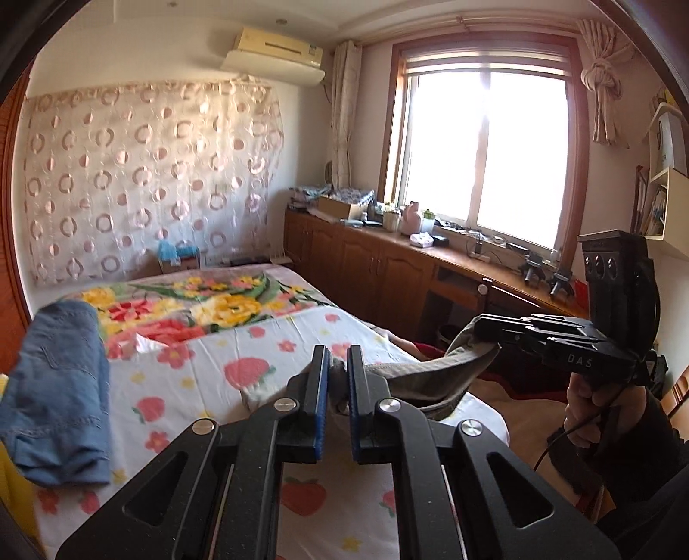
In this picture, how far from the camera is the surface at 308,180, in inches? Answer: 88.3
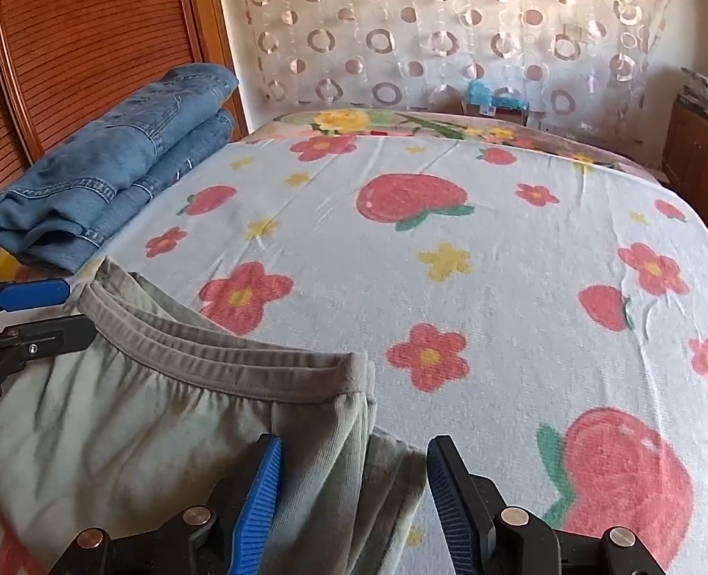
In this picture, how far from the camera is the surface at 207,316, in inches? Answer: 8.1
